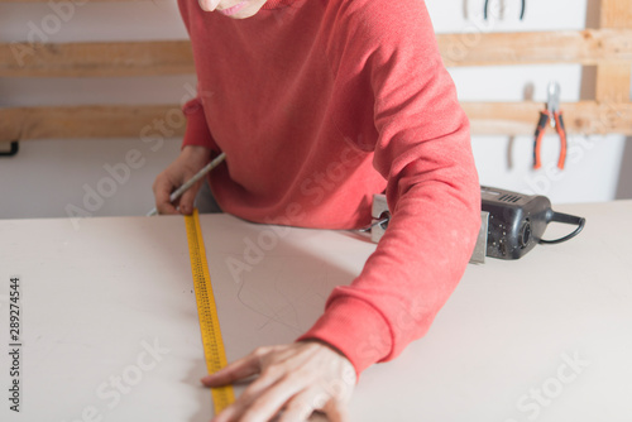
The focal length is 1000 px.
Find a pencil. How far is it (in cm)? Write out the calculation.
Location: (192, 181)
Edge pixels: (147, 215), (225, 153)
Size in the image = √((225 − 147)² + (215 − 153)²) = 100 px
Physical size ≈ 16.7 cm
Depth = focal length × physical size / size in the image = 1000 × 16.7 / 100 = 167.0 cm
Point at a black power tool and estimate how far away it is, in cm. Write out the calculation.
Location: (520, 223)
Edge pixels: (488, 220), (583, 226)
Size in the image = √((583 − 488)² + (226 − 220)²) = 95 px
Physical size ≈ 13.5 cm
Depth = focal length × physical size / size in the image = 1000 × 13.5 / 95 = 142.1 cm
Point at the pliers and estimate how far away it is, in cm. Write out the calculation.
Location: (555, 123)
Edge pixels: (539, 167), (554, 82)
Size in the image = √((554 − 539)² + (167 − 82)²) = 86 px
Physical size ≈ 18.4 cm
Depth = focal length × physical size / size in the image = 1000 × 18.4 / 86 = 214.0 cm
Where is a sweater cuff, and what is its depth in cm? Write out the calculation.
Location: (353, 331)
Edge pixels: (321, 316), (389, 350)
Size in the image = √((389 − 321)² + (350 − 316)²) = 76 px
Physical size ≈ 8.7 cm
Depth = focal length × physical size / size in the image = 1000 × 8.7 / 76 = 114.5 cm
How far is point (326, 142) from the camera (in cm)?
141.2
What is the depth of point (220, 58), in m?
1.545
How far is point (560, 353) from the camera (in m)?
1.201
